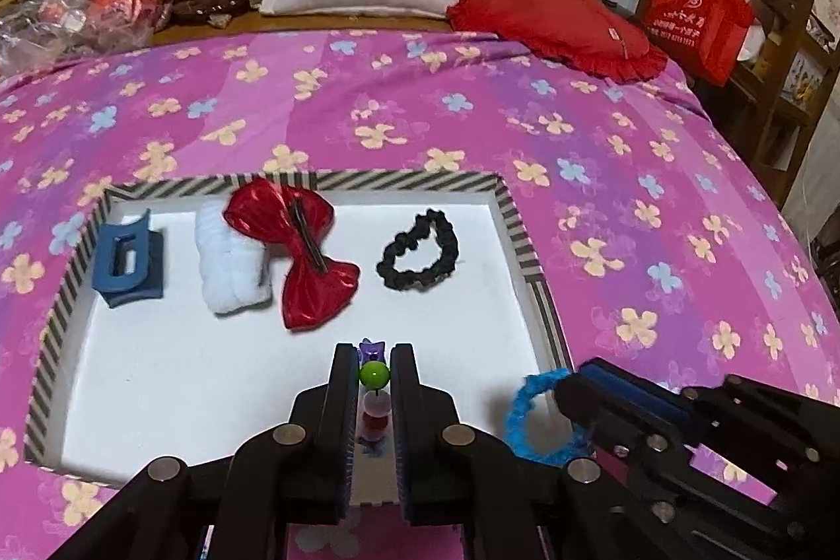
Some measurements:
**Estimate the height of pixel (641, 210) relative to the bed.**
0.0 cm

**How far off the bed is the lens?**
23.9 cm

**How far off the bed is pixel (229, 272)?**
3.5 cm

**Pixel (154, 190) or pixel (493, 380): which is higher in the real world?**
pixel (154, 190)

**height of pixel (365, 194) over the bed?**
1.6 cm

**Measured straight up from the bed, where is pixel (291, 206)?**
4.4 cm

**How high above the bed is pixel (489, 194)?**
1.6 cm

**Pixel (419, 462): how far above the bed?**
15.7 cm

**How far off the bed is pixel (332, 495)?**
15.8 cm

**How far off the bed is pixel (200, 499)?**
15.7 cm

